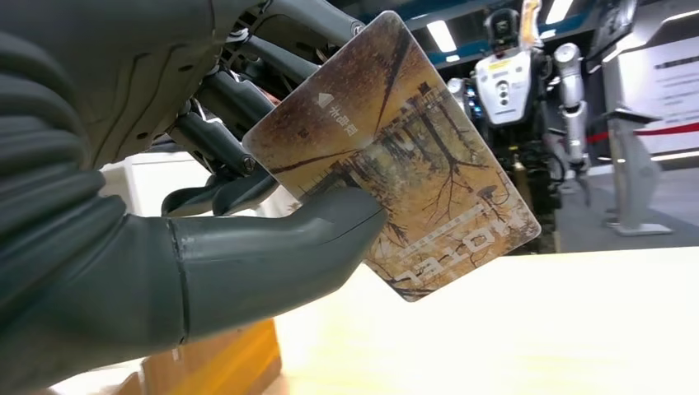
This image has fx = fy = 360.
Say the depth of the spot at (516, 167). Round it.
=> About 66 in from the camera.
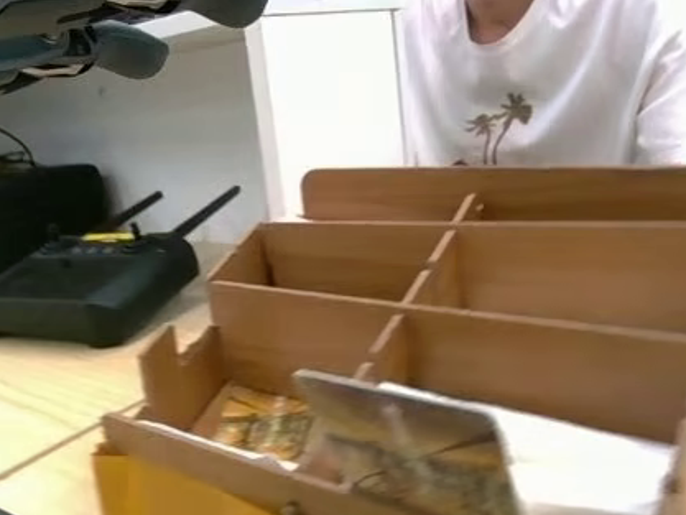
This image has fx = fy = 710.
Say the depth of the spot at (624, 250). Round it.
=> About 9 in from the camera.
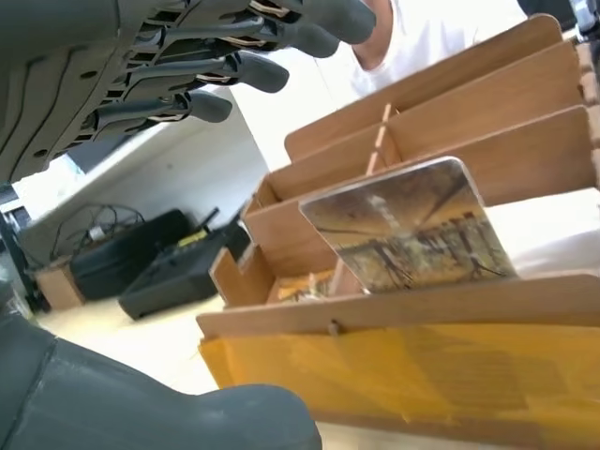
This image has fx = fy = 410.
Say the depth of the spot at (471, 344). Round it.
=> About 5 in from the camera.
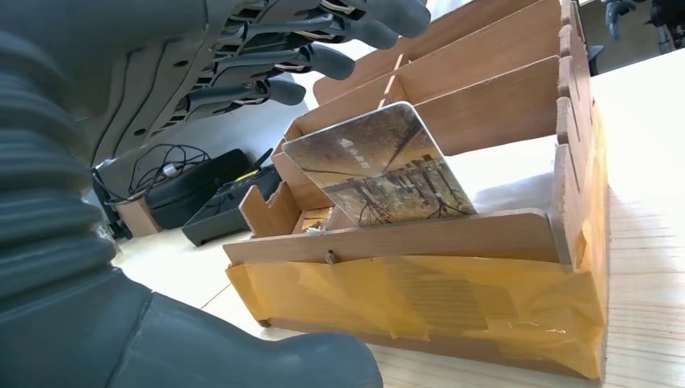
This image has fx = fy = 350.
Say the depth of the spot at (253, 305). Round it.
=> About 8 in from the camera.
